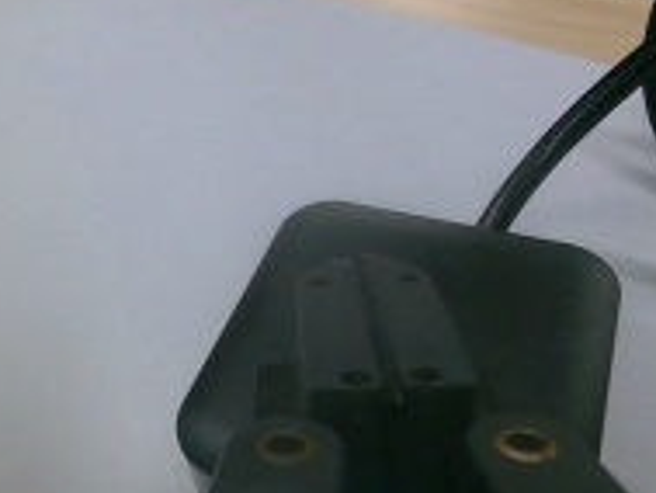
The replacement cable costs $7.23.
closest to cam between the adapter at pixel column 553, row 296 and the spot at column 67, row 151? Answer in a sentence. Comparing how far the adapter at pixel column 553, row 296 and the spot at column 67, row 151 are from the camera, the nearer is the adapter at pixel column 553, row 296.
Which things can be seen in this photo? There is a dark box-like object with rounded corners, a black cable, dark gripper parts with brass-coloured rings, a pale surface and a bit of light wood.
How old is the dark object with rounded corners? The photo can't show how old it is.
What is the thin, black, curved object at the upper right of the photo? It is a black cable.
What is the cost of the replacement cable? $7.23
